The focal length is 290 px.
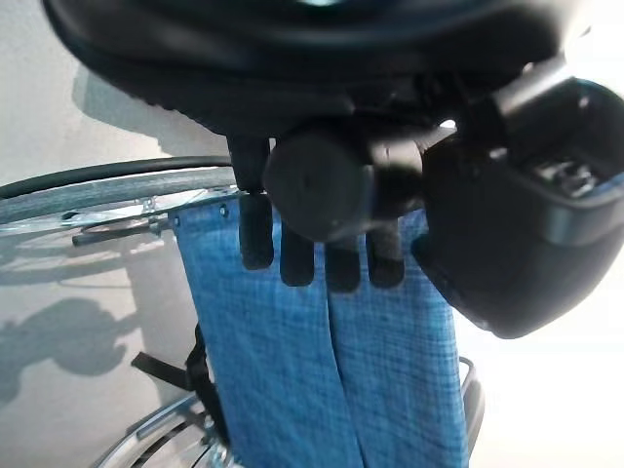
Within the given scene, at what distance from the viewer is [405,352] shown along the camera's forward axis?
158mm

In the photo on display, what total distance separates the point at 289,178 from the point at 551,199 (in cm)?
5.2

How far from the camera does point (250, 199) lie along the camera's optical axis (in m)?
0.128

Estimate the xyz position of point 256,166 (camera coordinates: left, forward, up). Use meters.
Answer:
(0.027, 0.113, 0.030)

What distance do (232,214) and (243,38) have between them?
0.198m

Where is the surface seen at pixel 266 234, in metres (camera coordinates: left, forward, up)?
(0.028, 0.136, 0.005)

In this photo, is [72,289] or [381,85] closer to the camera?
[381,85]

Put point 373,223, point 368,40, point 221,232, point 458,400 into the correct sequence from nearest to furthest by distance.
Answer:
point 368,40
point 373,223
point 458,400
point 221,232

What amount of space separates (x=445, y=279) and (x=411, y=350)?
89 mm

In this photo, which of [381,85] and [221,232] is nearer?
[381,85]

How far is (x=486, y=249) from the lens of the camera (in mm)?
65

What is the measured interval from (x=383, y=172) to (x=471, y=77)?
23 mm

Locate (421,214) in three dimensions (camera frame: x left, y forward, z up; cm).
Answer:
(-4.2, 13.1, 1.4)

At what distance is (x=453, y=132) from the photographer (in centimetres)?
7.0

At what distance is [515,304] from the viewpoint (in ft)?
0.217

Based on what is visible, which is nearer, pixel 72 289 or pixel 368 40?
pixel 368 40

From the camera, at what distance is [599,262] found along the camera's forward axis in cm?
5.6

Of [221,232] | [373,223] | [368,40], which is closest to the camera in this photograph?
[368,40]

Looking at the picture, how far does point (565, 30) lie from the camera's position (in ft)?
0.146

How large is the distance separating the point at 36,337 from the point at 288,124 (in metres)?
0.756

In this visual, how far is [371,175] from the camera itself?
0.203ft

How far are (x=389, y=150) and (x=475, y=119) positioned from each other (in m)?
0.018

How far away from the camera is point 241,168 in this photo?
0.115m
